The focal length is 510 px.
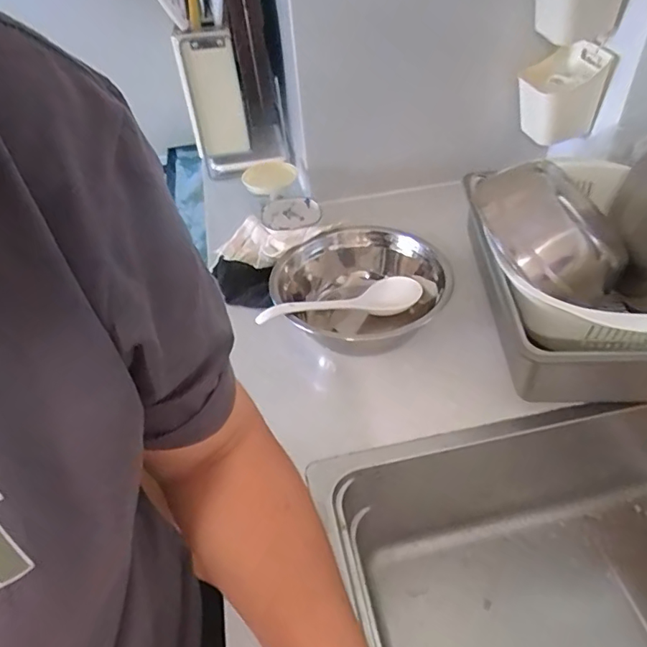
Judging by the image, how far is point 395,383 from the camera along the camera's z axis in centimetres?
56.0

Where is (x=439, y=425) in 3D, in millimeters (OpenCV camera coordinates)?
(122, 107, 523)

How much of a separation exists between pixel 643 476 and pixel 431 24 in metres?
0.643

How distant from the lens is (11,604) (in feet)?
0.629

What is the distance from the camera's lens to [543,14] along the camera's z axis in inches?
23.67

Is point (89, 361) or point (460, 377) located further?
point (460, 377)

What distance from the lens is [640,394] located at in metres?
0.468

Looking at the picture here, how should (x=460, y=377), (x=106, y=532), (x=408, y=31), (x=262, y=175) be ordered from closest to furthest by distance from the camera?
(x=106, y=532) < (x=460, y=377) < (x=408, y=31) < (x=262, y=175)

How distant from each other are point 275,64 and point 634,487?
754 mm

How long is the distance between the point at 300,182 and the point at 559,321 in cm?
51.0

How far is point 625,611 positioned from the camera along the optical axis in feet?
1.741

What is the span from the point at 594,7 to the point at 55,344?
66.7 cm

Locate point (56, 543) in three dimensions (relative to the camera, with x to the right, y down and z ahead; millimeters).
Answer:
(-107, 89, 204)

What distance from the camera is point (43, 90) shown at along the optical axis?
177 millimetres

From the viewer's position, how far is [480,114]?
2.473 ft

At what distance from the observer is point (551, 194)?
486 millimetres

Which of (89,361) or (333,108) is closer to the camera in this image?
(89,361)

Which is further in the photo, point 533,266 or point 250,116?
point 250,116

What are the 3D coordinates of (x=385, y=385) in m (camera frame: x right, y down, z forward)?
(0.069, 0.070, 0.560)

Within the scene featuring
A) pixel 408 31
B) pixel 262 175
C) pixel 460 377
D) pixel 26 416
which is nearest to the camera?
pixel 26 416

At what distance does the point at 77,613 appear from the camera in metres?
0.222

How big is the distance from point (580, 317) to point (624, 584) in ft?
1.072

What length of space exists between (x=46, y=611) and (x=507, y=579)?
1.700ft
